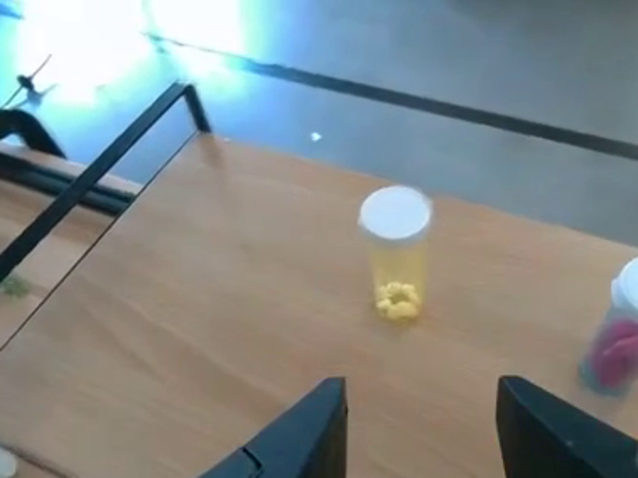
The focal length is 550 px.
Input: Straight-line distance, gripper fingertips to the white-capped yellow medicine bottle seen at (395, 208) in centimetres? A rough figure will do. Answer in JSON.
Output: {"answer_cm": 11}
